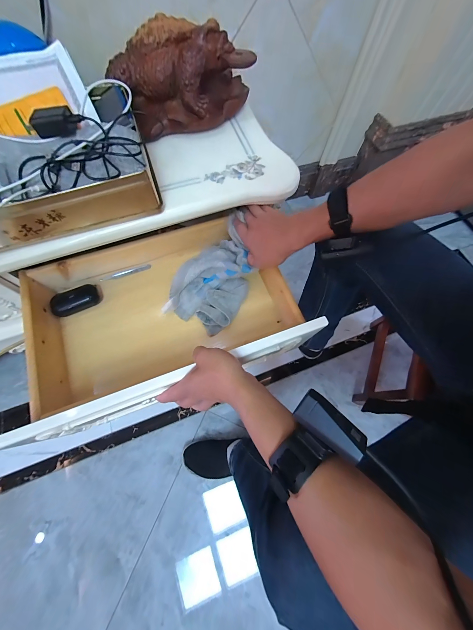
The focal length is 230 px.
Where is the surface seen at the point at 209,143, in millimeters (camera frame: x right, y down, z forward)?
(-53, -335, 449)

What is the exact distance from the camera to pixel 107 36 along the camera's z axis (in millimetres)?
480

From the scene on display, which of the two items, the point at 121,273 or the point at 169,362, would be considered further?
the point at 121,273

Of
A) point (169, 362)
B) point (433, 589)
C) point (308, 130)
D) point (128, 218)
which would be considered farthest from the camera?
point (308, 130)

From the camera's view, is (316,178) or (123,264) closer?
(123,264)

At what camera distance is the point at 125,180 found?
1.000ft

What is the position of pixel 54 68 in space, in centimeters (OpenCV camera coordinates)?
(-27.9, -37.7, 35.1)

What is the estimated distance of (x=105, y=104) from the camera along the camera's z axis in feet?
1.24

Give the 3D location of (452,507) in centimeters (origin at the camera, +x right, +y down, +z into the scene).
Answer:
(25.5, 22.7, 27.1)

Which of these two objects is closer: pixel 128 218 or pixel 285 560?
pixel 285 560

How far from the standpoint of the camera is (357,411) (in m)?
0.72

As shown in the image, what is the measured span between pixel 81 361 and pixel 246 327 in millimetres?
336

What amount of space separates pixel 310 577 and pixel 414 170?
425 millimetres

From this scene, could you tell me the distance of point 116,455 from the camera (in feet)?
2.19

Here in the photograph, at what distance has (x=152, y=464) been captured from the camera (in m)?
0.65

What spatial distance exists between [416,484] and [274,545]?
0.658 feet

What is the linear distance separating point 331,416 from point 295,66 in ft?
3.01

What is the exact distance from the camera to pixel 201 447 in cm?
65.2

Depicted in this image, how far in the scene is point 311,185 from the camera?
1033 mm

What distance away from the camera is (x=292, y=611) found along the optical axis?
204mm

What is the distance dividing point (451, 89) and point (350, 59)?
413 mm

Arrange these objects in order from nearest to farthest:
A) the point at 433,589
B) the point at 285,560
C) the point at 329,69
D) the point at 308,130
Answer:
the point at 433,589, the point at 285,560, the point at 329,69, the point at 308,130

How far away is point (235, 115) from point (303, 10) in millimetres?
353
